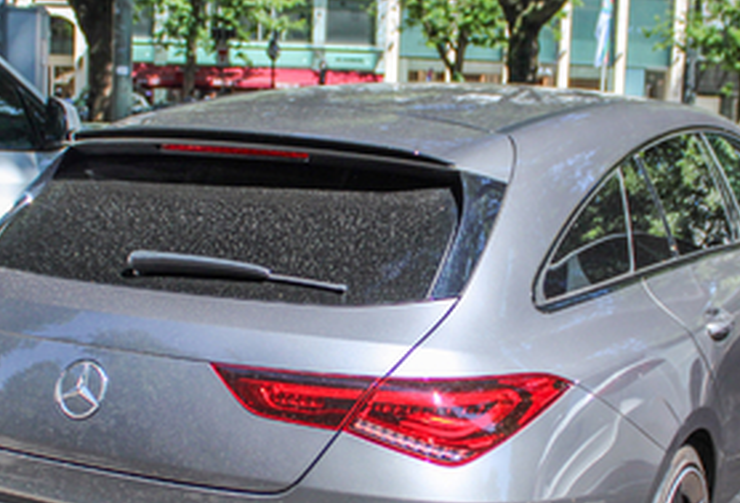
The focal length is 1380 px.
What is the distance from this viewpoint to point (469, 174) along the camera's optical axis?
10.1 ft

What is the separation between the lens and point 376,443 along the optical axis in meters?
2.66

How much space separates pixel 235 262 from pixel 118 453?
476 mm

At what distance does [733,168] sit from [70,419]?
2.69m

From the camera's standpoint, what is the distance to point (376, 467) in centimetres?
264

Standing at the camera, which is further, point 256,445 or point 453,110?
point 453,110

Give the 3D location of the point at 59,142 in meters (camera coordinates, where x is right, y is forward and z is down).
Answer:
(-1.35, 6.13, -0.47)

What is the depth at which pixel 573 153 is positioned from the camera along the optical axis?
3.45 metres

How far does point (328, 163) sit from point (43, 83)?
36.8 ft

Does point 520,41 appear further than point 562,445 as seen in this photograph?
Yes

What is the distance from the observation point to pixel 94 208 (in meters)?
3.31

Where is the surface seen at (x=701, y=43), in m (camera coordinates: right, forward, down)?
(14.04, 59.28, -8.74)

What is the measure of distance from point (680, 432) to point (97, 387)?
1404 mm

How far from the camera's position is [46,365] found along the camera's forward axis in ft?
9.69

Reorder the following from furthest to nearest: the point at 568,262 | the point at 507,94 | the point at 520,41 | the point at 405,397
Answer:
the point at 520,41 > the point at 507,94 > the point at 568,262 > the point at 405,397

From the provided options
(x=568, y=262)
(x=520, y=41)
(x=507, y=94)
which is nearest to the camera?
(x=568, y=262)

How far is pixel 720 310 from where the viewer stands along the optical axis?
3.84m

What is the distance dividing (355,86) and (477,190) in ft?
4.91

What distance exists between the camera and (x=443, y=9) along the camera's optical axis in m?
51.8

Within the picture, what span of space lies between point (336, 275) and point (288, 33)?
59228 millimetres

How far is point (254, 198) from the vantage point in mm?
3134

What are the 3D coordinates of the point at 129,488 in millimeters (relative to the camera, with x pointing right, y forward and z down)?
(-492, 2804, 483)
